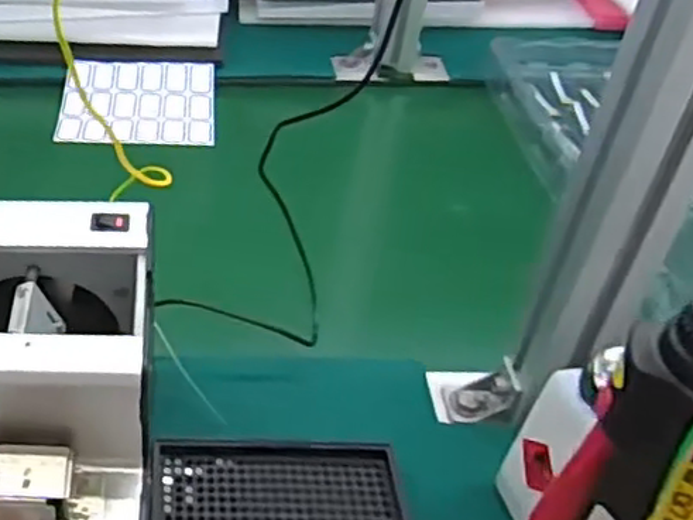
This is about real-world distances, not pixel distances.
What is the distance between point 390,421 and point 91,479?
220mm

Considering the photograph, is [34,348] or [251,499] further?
[251,499]

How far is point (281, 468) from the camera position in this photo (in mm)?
490

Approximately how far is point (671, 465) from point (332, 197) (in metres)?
0.668

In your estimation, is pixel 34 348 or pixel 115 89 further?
pixel 115 89

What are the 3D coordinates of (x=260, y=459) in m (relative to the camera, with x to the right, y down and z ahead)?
(-0.053, 0.115, 0.490)

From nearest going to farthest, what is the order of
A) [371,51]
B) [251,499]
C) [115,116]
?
[251,499], [115,116], [371,51]

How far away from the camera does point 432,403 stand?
0.559 metres

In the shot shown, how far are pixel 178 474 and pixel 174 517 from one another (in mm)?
26

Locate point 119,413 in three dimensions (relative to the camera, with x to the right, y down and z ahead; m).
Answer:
(-0.104, 0.070, 0.367)

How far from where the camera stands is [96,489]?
1.244 ft

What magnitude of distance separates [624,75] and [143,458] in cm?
28.9

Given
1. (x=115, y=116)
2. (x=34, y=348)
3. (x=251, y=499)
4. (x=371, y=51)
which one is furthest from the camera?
(x=371, y=51)

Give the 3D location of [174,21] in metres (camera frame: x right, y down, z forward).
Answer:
(-0.177, -0.245, 0.824)

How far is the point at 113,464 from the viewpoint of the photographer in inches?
15.34

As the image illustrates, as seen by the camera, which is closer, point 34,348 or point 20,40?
point 34,348

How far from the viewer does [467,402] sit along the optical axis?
0.558 m

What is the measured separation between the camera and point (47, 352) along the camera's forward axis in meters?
0.353

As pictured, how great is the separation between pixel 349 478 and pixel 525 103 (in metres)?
0.447

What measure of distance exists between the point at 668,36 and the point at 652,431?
23.0 centimetres

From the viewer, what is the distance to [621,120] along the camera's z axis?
0.433 m

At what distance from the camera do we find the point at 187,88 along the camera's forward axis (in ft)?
2.661

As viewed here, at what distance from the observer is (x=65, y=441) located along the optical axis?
381 mm
